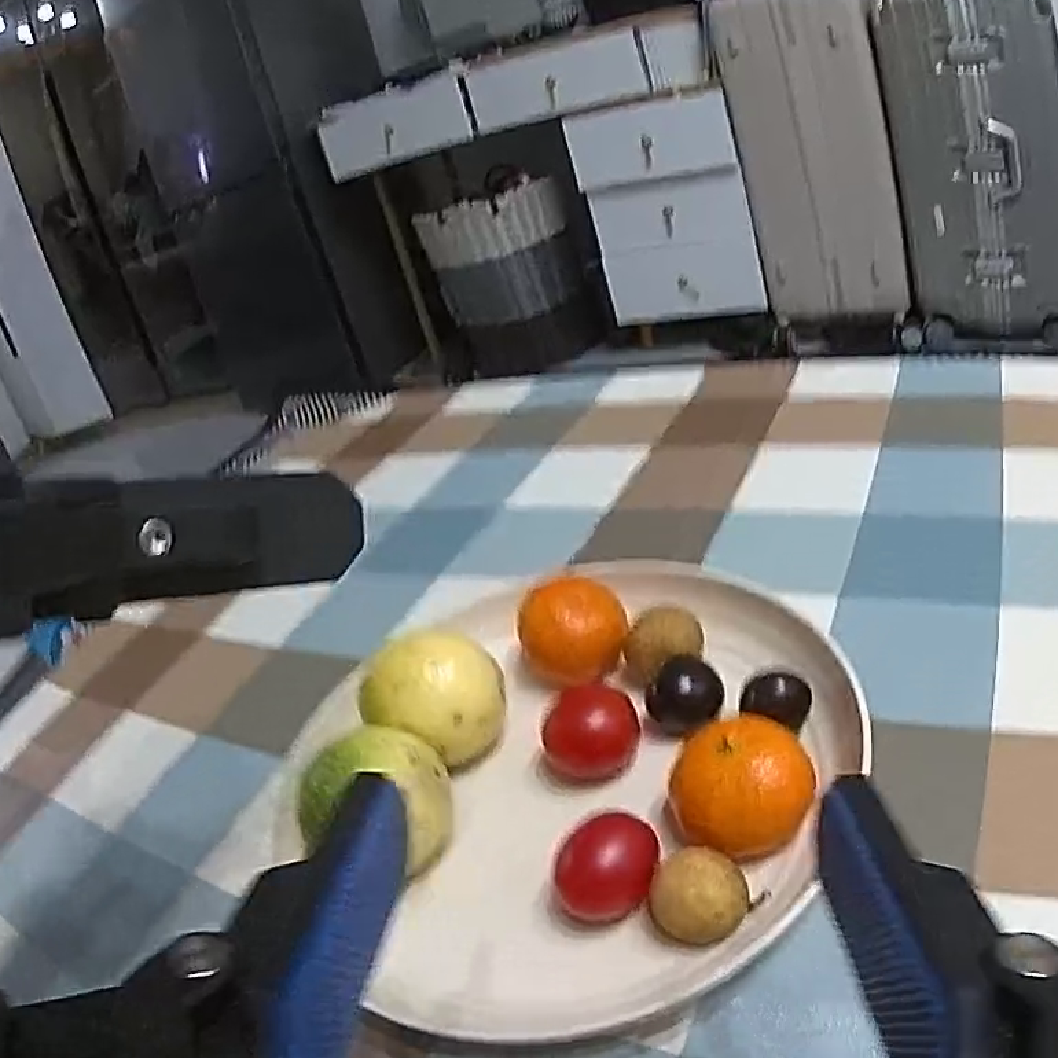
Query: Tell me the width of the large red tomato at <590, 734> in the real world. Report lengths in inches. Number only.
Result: 1.4
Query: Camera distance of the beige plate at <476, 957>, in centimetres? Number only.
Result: 25.4
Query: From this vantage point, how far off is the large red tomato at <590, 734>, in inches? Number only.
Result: 11.6
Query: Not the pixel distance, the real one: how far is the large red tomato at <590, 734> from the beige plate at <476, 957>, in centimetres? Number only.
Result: 8.8
